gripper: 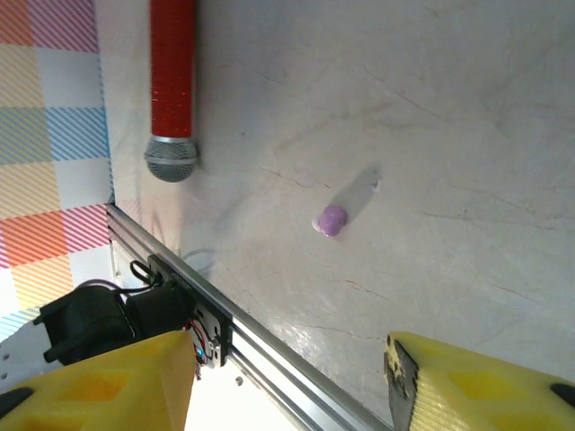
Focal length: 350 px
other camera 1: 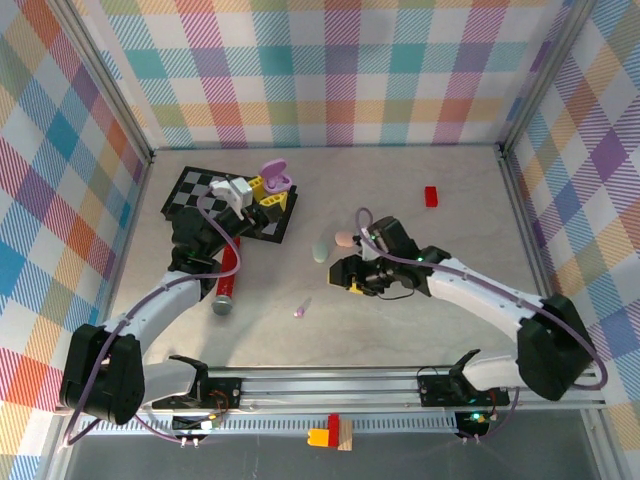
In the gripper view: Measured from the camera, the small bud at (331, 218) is 23.3 cm away.
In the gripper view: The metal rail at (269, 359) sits 33.8 cm from the camera.
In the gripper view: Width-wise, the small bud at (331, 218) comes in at 2.1 cm.
